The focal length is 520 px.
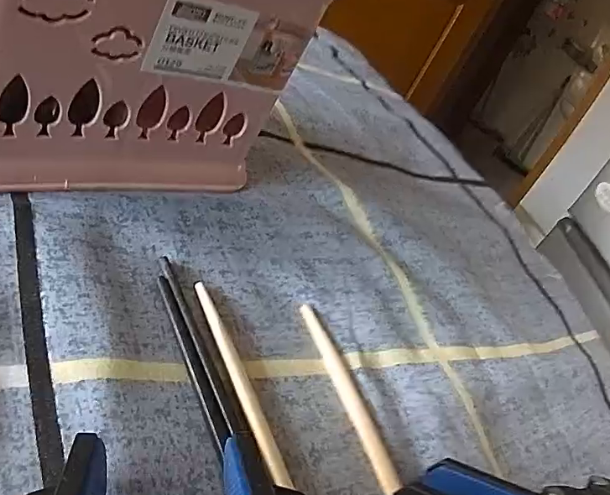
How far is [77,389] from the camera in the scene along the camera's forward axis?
0.13m

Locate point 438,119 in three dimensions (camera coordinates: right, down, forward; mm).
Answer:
(877, -814, 3163)

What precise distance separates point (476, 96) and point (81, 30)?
346.1 cm

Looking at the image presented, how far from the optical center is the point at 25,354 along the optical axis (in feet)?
0.43

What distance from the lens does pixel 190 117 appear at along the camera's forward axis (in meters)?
0.21

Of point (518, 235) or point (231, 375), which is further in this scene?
point (518, 235)

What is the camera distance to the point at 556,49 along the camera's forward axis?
130.35 inches

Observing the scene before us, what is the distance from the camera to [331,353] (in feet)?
0.64

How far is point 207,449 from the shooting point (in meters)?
0.14

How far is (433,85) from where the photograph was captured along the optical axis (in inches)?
73.31

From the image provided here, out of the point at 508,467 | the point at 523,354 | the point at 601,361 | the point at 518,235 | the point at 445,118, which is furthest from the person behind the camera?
the point at 445,118

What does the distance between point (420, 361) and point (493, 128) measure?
3715mm

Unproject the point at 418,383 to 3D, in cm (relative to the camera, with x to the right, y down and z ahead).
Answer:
(4.9, 5.5, 20.8)

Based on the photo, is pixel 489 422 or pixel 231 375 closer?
pixel 231 375

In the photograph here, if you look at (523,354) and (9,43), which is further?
(523,354)

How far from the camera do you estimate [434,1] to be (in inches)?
62.11

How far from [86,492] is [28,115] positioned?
5.56 inches

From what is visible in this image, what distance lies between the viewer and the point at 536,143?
375.7cm

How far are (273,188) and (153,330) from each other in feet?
0.40

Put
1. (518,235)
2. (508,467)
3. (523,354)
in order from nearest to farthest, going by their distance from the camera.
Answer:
(508,467)
(523,354)
(518,235)

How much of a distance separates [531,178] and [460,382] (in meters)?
2.91

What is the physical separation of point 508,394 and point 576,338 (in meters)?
0.13

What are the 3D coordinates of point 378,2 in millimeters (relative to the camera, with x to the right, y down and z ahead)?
(272, -769, 1504)
